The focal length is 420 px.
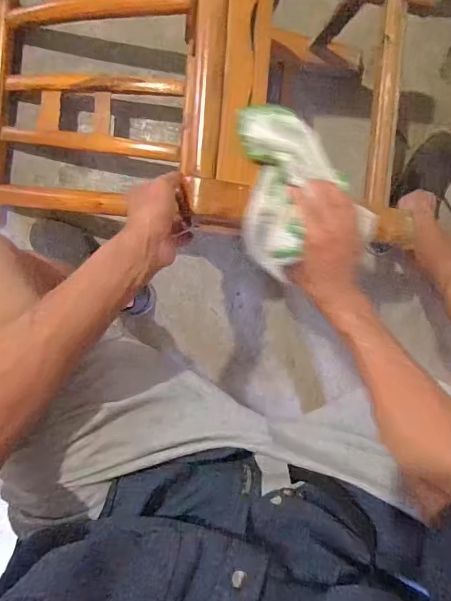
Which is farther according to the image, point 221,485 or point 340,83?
point 340,83

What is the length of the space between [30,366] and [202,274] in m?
0.517

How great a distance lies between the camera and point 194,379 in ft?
1.816

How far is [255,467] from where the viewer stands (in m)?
0.463

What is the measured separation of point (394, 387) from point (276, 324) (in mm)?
467

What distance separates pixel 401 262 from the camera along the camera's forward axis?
0.832 metres

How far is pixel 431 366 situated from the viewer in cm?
83.0

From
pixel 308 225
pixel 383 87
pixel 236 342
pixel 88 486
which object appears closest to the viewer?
pixel 88 486

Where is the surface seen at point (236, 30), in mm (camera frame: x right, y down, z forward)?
(15, -341, 512)

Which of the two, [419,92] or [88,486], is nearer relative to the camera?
[88,486]

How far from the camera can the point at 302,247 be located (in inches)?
19.01

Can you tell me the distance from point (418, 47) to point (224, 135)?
587 millimetres

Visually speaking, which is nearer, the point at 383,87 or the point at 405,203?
the point at 383,87

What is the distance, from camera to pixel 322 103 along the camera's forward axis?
800 mm

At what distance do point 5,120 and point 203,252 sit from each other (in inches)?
17.28

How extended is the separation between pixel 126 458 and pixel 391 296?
0.627 metres

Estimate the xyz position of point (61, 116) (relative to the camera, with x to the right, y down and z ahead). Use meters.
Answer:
(-0.299, -0.339, 0.773)

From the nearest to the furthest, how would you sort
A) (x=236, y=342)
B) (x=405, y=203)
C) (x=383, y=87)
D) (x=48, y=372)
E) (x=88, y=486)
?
(x=48, y=372) → (x=88, y=486) → (x=383, y=87) → (x=405, y=203) → (x=236, y=342)

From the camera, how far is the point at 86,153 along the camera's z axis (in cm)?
79.7

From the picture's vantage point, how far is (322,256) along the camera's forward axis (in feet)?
1.552

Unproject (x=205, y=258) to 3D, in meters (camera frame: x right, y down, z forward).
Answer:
(-0.038, -0.084, 0.829)

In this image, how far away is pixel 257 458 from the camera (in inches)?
18.66

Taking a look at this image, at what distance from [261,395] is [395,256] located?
0.392 metres
